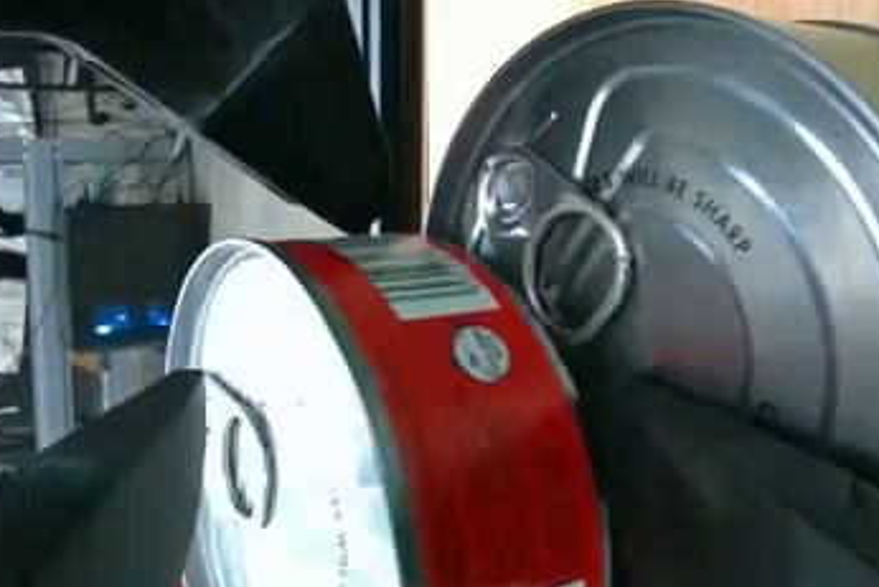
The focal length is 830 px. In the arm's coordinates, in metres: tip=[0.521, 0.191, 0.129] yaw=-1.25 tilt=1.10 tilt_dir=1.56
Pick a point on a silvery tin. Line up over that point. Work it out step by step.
Silvery tin: at (837, 280)
Spot straight below the gripper: (410, 404)
Offset right in the image ≈ 0.044 m
Offset up in the image ≈ 0.019 m
Image right, in the arm's axes = (cos(yaw), sin(yaw)) = (cos(-1.25), sin(-1.25)) = (0.315, -0.949)
Image up, in the arm's axes = (-sin(yaw), cos(yaw)) = (0.949, 0.315)
Move = offset right * image right + offset up * image up = 0.044 * (0.315, -0.949) + 0.019 * (0.949, 0.315) = (0.032, -0.036) m
Target = tip + move = (0.521, 0.191) + (0.032, -0.036) = (0.553, 0.155) m
Distance to move = sqrt(0.032^2 + (-0.036)^2) = 0.048 m
Lined up to begin with (within 0.02 m)? 0.048 >= 0.02, so no
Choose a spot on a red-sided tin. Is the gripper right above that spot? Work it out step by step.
Red-sided tin: at (456, 484)
Spot straight below the gripper: (410, 404)
Offset right in the image ≈ 0.020 m
Offset up in the image ≈ -0.003 m
Image right, in the arm's axes = (cos(yaw), sin(yaw)) = (cos(-1.25), sin(-1.25)) = (0.315, -0.949)
Image up, in the arm's axes = (-sin(yaw), cos(yaw)) = (0.949, 0.315)
Move = offset right * image right + offset up * image up = 0.020 * (0.315, -0.949) + (-0.003) * (0.949, 0.315) = (0.003, -0.020) m
Target = tip + move = (0.521, 0.191) + (0.003, -0.020) = (0.524, 0.171) m
Distance to move = sqrt(0.003^2 + (-0.020)^2) = 0.02022 m
Lined up (within 0.02 m)? 0.02022 >= 0.02, so no
